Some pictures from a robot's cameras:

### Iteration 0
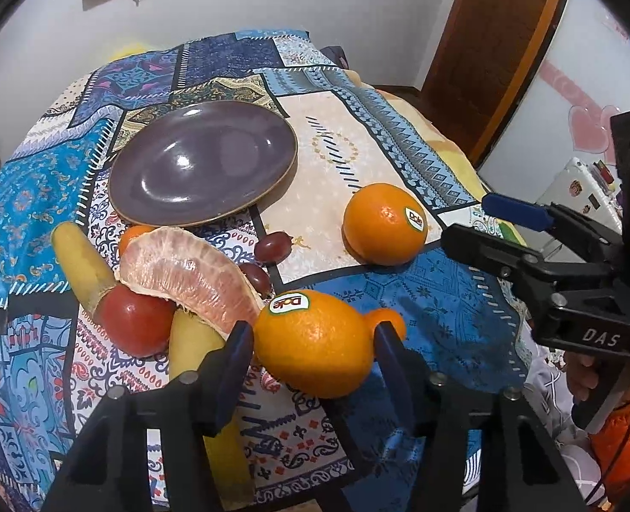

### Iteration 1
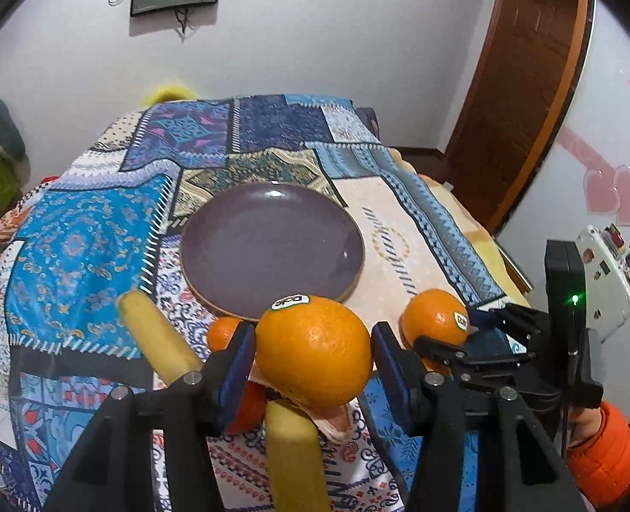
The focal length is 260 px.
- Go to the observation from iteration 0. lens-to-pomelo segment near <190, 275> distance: 13.3 cm
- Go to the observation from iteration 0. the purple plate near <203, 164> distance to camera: 23.1 cm
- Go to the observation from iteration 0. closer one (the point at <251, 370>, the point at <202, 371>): the point at <202, 371>
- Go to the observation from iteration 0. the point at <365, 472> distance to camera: 10.6 cm
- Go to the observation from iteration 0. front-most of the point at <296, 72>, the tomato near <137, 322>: the tomato near <137, 322>
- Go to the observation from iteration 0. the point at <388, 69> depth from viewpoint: 157.6 cm
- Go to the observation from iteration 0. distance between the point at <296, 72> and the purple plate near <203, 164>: 32.4 cm
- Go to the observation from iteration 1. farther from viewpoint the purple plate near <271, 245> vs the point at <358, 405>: the purple plate near <271, 245>
